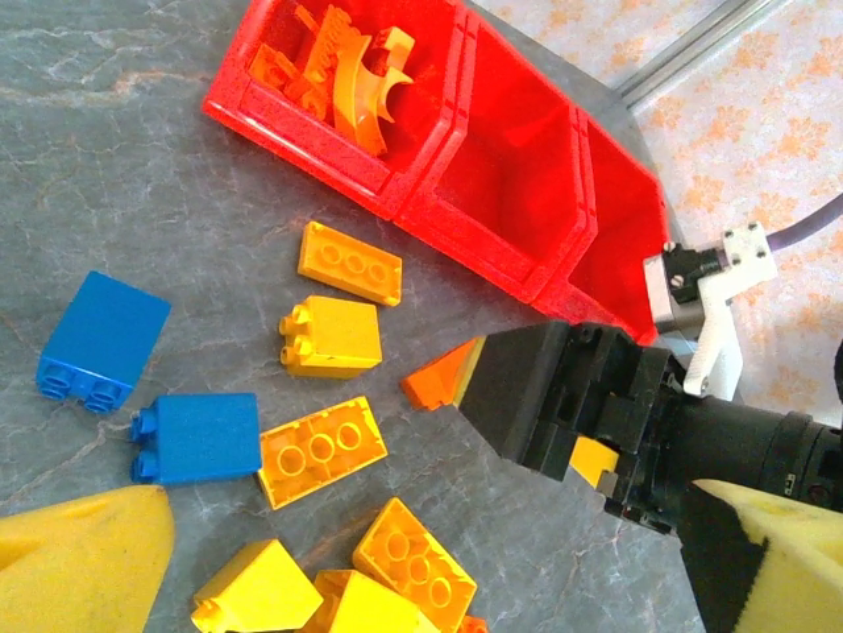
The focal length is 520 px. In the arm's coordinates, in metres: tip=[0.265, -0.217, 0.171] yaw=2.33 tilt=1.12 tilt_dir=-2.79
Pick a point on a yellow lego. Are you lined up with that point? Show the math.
Yellow lego: pixel (323, 447)
Where the gripper would land if lowered vertically: (170, 563)
Gap right in the image ≈ 0.052 m
Gap up in the image ≈ 0.051 m
Image right, in the arm's axes = (cos(yaw), sin(yaw)) = (cos(2.33), sin(2.33)) = (-0.688, 0.725)
Image up, in the arm's axes = (-sin(yaw), cos(yaw)) = (-0.725, -0.688)
Move = gap right · image right + gap up · image up = 0.052 · (-0.688, 0.725) + 0.051 · (-0.725, -0.688) = (-0.073, 0.003) m
New position = tip + move = (0.265, -0.217) + (-0.073, 0.003) = (0.192, -0.214) m
Length of the move = √((-0.073)² + 0.003²) = 0.073 m
Lined up (within 0.02 m)? 0.073 ≥ 0.02, so no
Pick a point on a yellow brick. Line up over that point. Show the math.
Yellow brick: pixel (337, 260)
Where the gripper would land if lowered vertically: (170, 563)
Gap right in the image ≈ 0.053 m
Gap up in the image ≈ 0.161 m
Image right, in the arm's axes = (cos(yaw), sin(yaw)) = (cos(2.33), sin(2.33)) = (-0.688, 0.725)
Image up, in the arm's axes = (-sin(yaw), cos(yaw)) = (-0.725, -0.688)
Move = gap right · image right + gap up · image up = 0.053 · (-0.688, 0.725) + 0.161 · (-0.725, -0.688) = (-0.153, -0.072) m
New position = tip + move = (0.265, -0.217) + (-0.153, -0.072) = (0.112, -0.289) m
Length of the move = √((-0.153)² + (-0.072)²) = 0.169 m
Lined up already (within 0.02 m)? 0.169 ≥ 0.02, so no
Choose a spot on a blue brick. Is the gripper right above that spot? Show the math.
Blue brick: pixel (98, 350)
Where the gripper would land if lowered vertically: (170, 563)
Gap right in the image ≈ -0.049 m
Gap up in the image ≈ 0.066 m
Image right, in the arm's axes = (cos(yaw), sin(yaw)) = (cos(2.33), sin(2.33)) = (-0.688, 0.725)
Image up, in the arm's axes = (-sin(yaw), cos(yaw)) = (-0.725, -0.688)
Move = gap right · image right + gap up · image up = -0.049 · (-0.688, 0.725) + 0.066 · (-0.725, -0.688) = (-0.014, -0.081) m
New position = tip + move = (0.265, -0.217) + (-0.014, -0.081) = (0.251, -0.298) m
Length of the move = √((-0.014)² + (-0.081)²) = 0.082 m
Lined up (within 0.02 m)? 0.082 ≥ 0.02, so no
